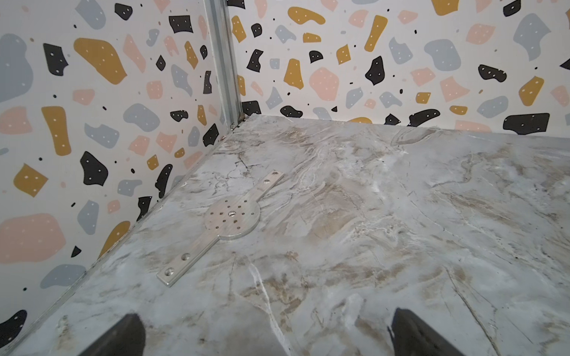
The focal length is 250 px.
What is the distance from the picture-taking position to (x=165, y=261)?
0.826 feet

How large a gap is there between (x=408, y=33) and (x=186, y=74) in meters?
0.374

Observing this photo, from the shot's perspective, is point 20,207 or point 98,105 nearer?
point 20,207

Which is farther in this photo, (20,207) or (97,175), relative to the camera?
(97,175)

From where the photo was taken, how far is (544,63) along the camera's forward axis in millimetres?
400

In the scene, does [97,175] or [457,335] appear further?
[97,175]

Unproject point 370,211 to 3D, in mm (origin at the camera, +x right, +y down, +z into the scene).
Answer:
(98, 37, 299)

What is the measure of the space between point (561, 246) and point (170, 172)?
19.37 inches

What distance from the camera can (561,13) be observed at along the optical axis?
14.54 inches

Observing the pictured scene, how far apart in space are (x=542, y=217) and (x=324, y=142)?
27.1 cm

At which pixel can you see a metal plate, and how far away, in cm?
[231,217], 29.1 cm

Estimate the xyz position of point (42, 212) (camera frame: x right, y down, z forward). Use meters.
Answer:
(-0.259, 0.034, 0.250)

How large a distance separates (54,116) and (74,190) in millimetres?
80

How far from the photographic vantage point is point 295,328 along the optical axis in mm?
197

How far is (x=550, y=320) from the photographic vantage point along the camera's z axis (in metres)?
0.200

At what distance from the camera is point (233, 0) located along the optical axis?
46.7cm

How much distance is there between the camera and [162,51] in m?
0.381

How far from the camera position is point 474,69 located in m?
0.425
